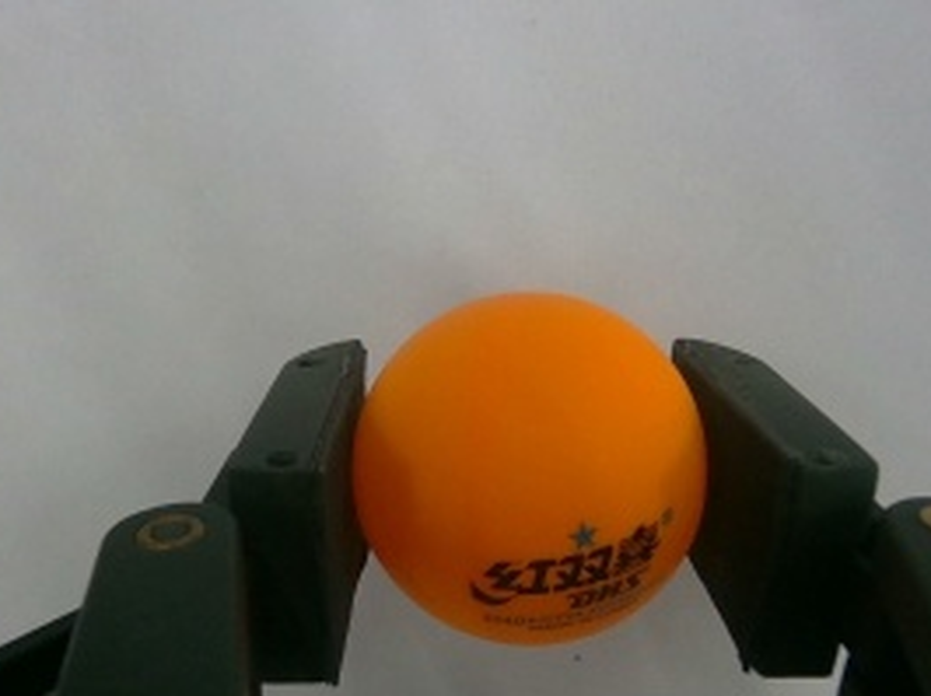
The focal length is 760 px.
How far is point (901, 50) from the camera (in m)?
0.117
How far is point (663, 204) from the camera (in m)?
0.120
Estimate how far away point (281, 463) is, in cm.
7.8
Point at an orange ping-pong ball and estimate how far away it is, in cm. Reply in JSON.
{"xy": [530, 463], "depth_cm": 8.0}
